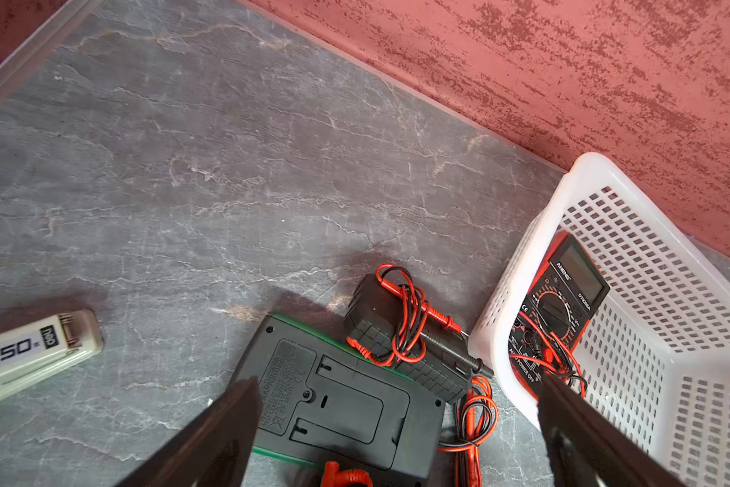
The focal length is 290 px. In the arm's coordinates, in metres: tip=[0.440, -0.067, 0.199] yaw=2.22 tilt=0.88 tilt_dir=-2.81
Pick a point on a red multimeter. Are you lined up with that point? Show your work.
Red multimeter: pixel (569, 289)
Where the gripper would land if it went straight down: (330, 363)
Error right in the picture: about 0.262 m
Error up in the picture: about 0.065 m
Picture right, in the arm's axes = (cos(yaw), sin(yaw)) = (cos(2.22), sin(2.22)) = (-0.605, 0.797)
Picture up, in the arm's axes = (-sin(yaw), cos(yaw)) = (-0.797, -0.605)
Move = error right * picture right + error up * picture up = 0.262 * (-0.605, 0.797) + 0.065 * (-0.797, -0.605) = (-0.210, 0.169) m
New position = tip + move = (0.440, -0.067) + (-0.210, 0.169) = (0.230, 0.102) m
Distance to move = sqrt((-0.210)^2 + 0.169^2) = 0.270 m
Lined up (within 0.02 m)? 0.270 >= 0.02, so no
